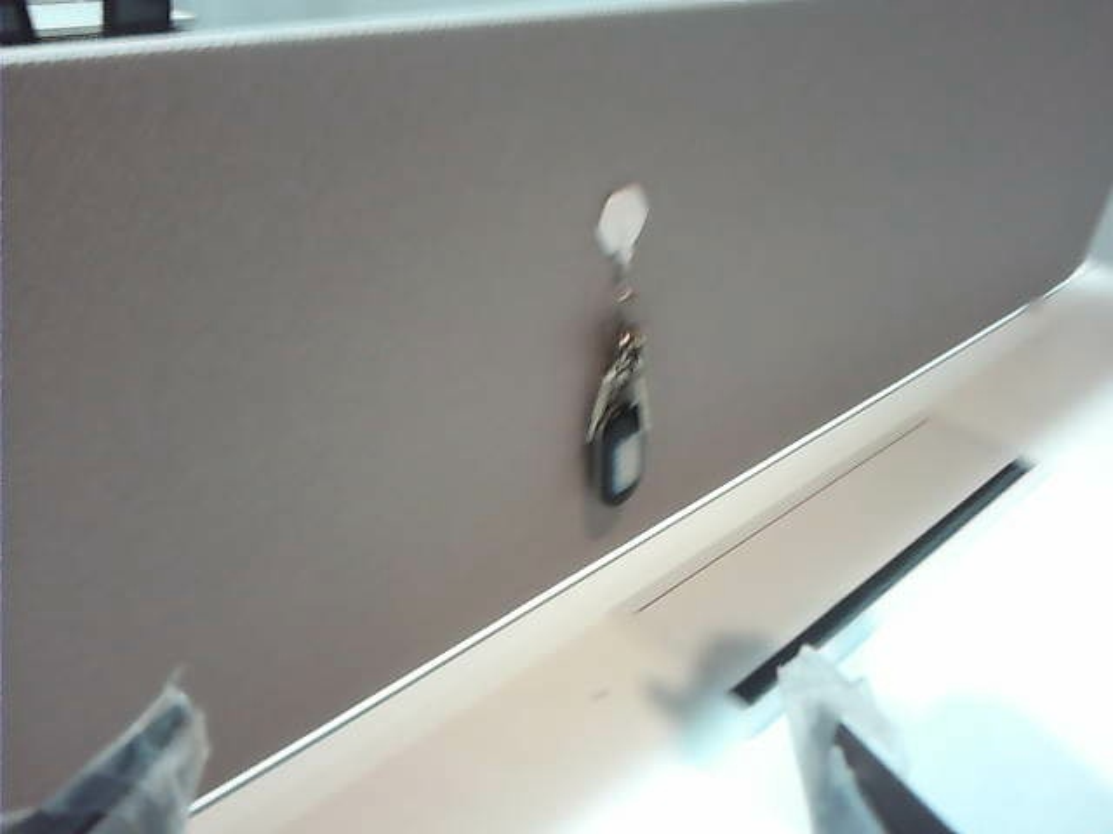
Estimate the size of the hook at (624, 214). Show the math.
Actual span ≈ 3.6 cm
Endpoints: (607, 256), (636, 185)
Span in pixels = sqrt((636 - 607)^2 + (256 - 185)^2) = 77 px
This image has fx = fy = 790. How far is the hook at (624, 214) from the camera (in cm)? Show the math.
Distance = focal length * actual span / span in pixels = 790 * 3.6 / 77 = 36.9 cm
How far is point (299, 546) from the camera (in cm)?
35.0
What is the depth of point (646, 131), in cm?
37.5
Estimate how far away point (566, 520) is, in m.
0.475
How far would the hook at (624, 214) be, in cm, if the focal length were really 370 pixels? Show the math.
Distance = focal length * actual span / span in pixels = 370 * 3.6 / 77 = 17.3 cm
